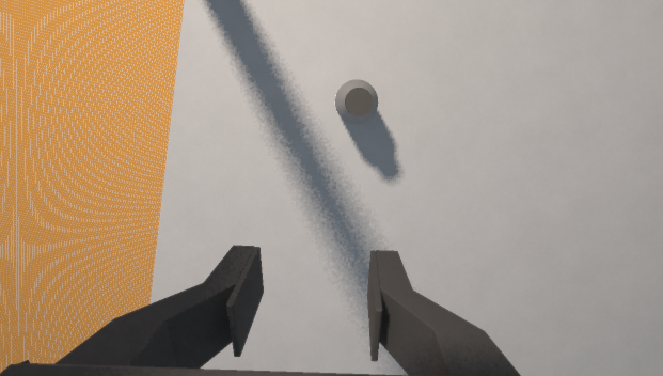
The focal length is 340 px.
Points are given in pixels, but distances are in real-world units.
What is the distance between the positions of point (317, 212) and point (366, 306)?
0.183 metres

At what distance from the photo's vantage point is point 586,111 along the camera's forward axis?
1.574 feet

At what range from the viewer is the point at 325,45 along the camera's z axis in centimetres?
46.4

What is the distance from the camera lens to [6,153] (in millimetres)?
1280

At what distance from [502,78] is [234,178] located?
0.410 meters

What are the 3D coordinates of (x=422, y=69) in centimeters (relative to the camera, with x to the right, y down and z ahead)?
(12.8, -16.3, 46.9)

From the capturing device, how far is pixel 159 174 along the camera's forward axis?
1294 millimetres

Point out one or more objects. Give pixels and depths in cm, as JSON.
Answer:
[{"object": "bottle", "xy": [357, 102], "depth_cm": 36.7}]

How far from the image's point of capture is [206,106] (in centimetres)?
48.4

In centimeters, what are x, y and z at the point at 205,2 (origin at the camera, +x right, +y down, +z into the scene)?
(-16.0, -23.7, 45.4)

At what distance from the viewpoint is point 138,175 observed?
1.295 meters

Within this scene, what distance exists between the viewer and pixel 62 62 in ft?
3.956

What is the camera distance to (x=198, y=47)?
18.37 inches
